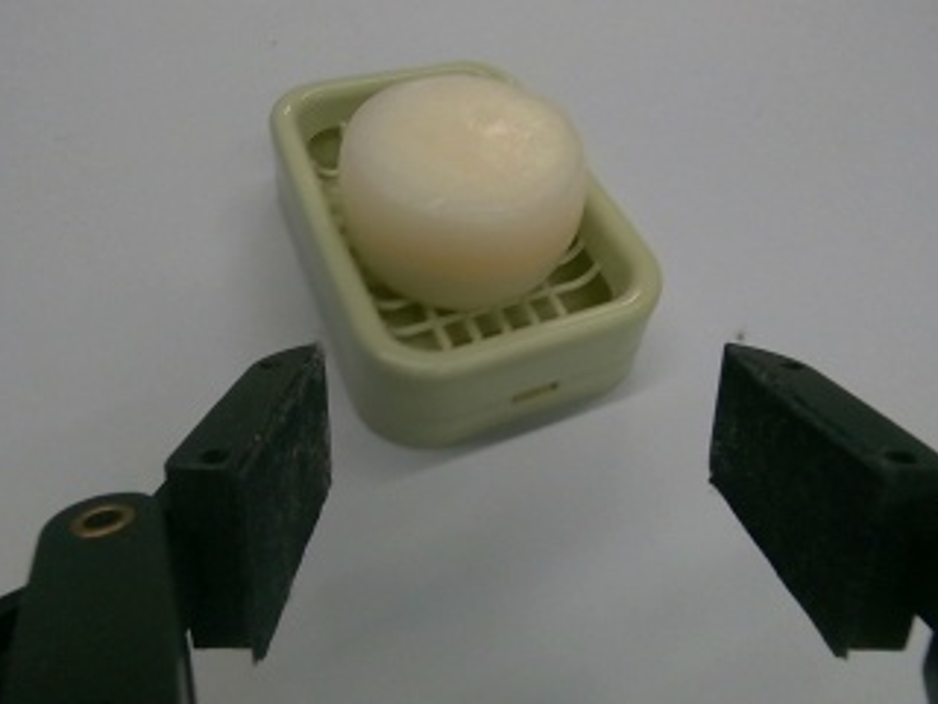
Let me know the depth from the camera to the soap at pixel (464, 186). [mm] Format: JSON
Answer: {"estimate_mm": 156}
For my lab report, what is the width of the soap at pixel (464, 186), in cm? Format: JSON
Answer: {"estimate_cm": 6.5}
